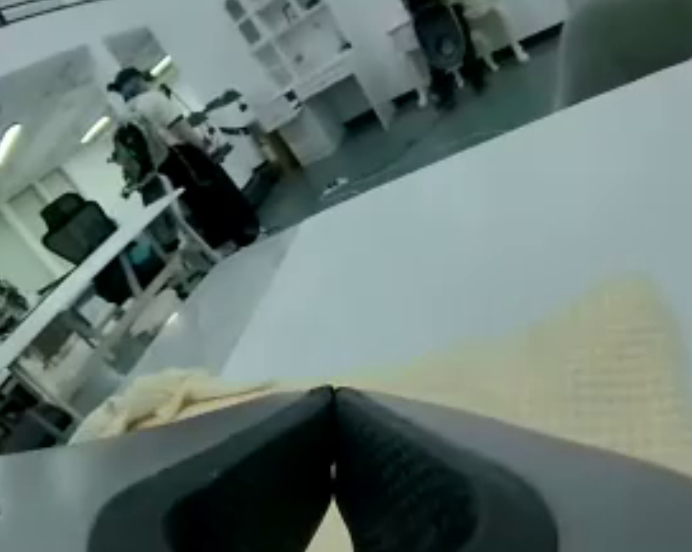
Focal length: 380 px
[INFO] estimated depth of point [161, 253] (meters): 2.2
[INFO] point [400, 136] depth (meters): 2.9
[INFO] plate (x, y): Not visible.
[INFO] cloth in view: Yes.
